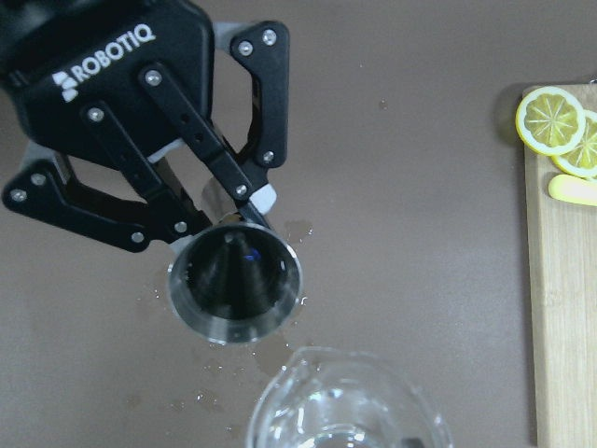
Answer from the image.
distance camera pixel (500, 273)
0.391 m
How far away from the viewer does pixel (330, 19) sit?
0.363 m
nearer the camera? pixel (357, 396) or pixel (72, 50)
pixel (72, 50)
